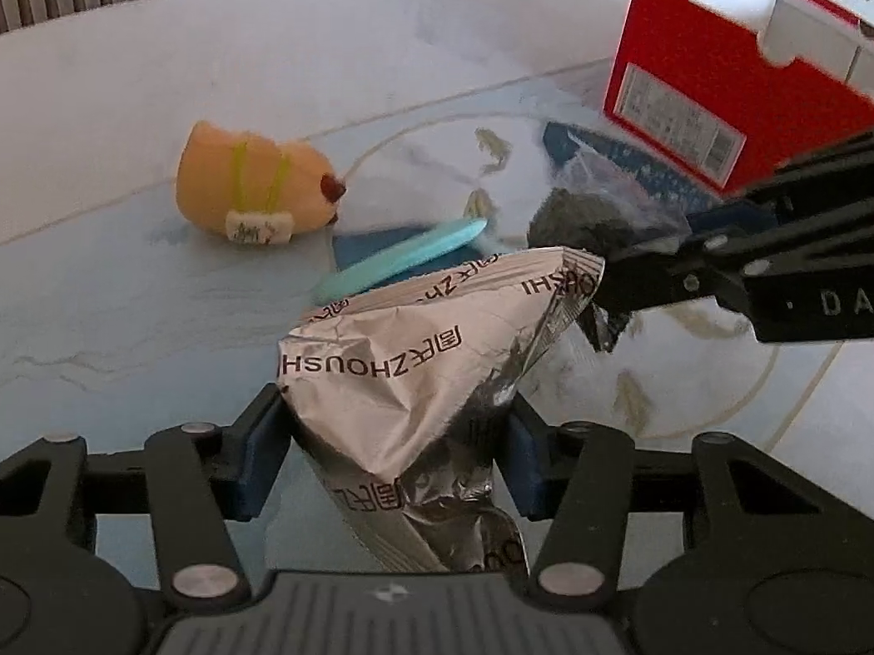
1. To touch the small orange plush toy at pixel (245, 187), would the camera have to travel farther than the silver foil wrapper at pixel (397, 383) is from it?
yes
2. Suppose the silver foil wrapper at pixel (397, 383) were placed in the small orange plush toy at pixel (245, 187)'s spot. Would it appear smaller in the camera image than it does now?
yes
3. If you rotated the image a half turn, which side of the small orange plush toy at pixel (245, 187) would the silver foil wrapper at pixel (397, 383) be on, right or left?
left
